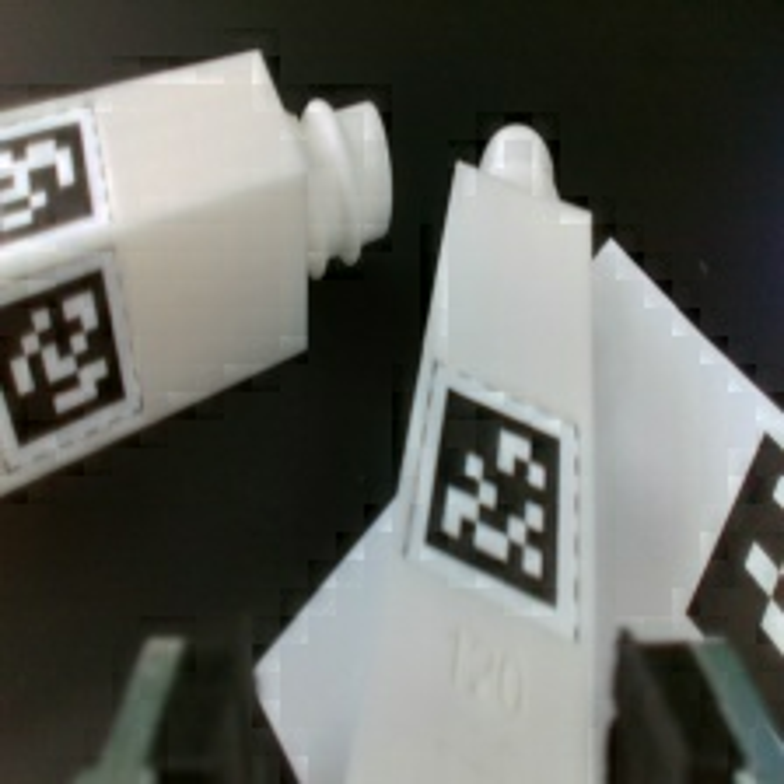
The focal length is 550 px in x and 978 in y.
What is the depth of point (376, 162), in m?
0.139
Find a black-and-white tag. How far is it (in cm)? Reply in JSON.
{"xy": [495, 498], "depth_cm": 8.7}
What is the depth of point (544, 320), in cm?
10.7
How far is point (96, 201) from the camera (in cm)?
10.6
